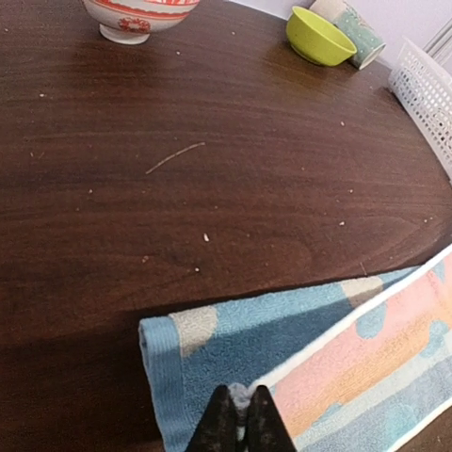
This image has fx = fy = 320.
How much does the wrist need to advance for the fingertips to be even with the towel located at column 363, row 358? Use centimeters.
6.9
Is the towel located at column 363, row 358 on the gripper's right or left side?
right
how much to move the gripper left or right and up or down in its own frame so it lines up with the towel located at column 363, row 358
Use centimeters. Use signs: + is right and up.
(7.7, -5.8)
